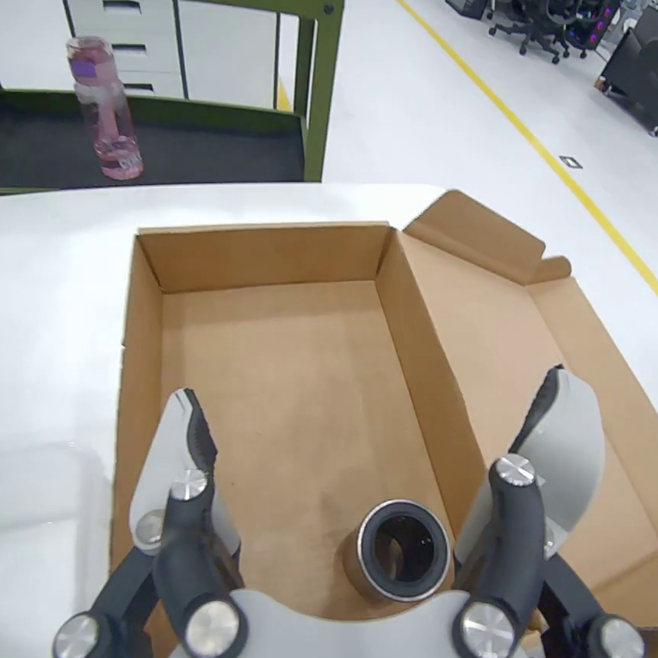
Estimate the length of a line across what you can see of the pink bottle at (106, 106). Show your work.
Actual size ≈ 7.6 cm
Endpoints: (82, 114), (127, 101)
Size in pixels = √((127 − 82)² + (114 − 101)²) = 47 px
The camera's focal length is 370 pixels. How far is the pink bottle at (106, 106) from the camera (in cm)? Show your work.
Depth = focal length × actual size / size in pixels = 370 × 7.6 / 47 = 59.8 cm
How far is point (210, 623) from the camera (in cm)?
5.7
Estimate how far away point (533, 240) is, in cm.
39.3
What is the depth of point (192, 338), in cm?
31.7
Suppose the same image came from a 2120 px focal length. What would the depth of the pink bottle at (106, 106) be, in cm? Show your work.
Depth = focal length × actual size / size in pixels = 2120 × 7.6 / 47 = 342.8 cm
